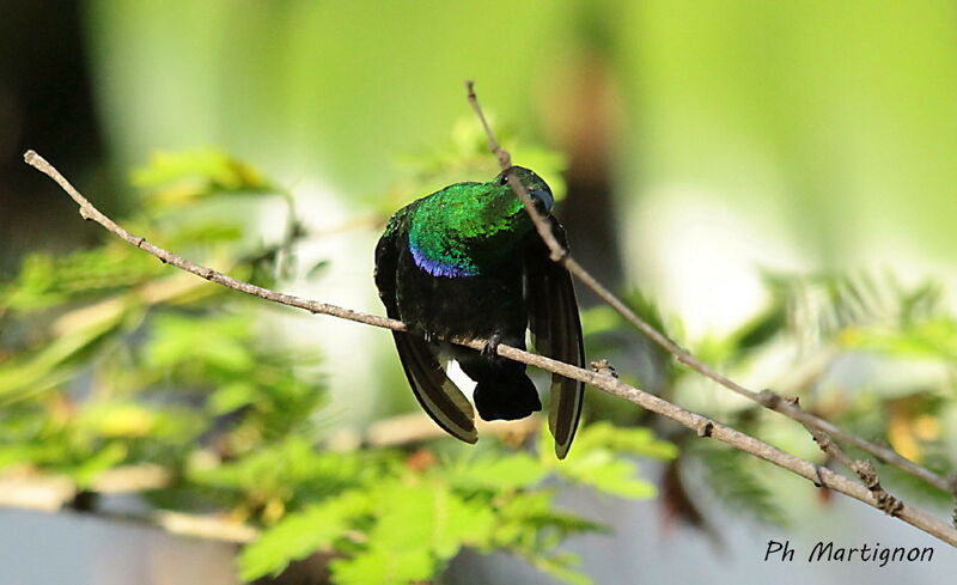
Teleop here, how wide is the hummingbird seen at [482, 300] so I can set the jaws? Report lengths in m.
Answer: 0.043 meters
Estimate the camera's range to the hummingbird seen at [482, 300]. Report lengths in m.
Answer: 0.398 meters
